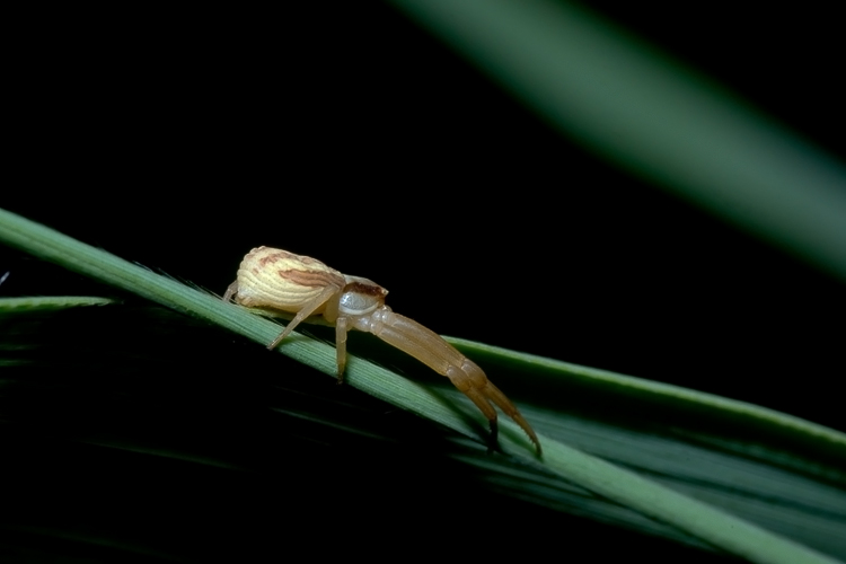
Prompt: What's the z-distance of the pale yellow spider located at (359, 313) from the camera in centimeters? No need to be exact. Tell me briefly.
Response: The camera is 4 centimetres from the pale yellow spider located at (359, 313).

